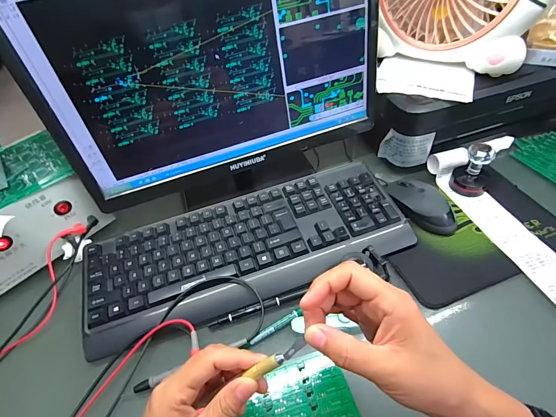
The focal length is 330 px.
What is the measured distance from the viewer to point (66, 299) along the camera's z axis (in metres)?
0.47

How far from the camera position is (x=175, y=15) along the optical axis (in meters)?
0.84

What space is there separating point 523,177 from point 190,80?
56.4 centimetres

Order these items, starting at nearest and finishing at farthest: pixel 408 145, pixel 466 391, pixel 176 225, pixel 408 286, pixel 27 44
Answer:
pixel 466 391 < pixel 27 44 < pixel 408 286 < pixel 176 225 < pixel 408 145

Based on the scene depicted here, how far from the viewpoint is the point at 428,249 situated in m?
0.46

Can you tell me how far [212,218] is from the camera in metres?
0.47

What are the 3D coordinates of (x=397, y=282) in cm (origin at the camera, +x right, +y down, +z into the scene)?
(15.6, 9.7, 42.7)

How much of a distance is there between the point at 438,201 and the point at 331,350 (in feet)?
1.10

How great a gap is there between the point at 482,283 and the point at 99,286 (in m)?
0.49

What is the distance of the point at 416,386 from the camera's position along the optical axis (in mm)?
208

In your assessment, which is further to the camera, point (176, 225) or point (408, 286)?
point (176, 225)

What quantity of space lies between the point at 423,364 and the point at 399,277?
23.1 centimetres

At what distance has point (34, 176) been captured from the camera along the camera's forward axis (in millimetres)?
449

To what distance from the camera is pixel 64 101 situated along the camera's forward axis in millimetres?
378

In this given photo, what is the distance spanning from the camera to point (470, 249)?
0.45m

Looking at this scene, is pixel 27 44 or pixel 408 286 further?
pixel 408 286

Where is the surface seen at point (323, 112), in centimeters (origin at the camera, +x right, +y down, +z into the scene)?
(6.9, -14.7, 50.0)

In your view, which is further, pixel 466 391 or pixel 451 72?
pixel 451 72

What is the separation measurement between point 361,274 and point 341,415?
18.2 cm

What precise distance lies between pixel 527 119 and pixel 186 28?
57.6cm

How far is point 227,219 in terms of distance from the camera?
0.47 m

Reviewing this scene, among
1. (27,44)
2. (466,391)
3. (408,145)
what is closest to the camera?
(466,391)

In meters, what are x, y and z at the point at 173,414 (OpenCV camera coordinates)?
(-0.072, 0.143, 0.228)
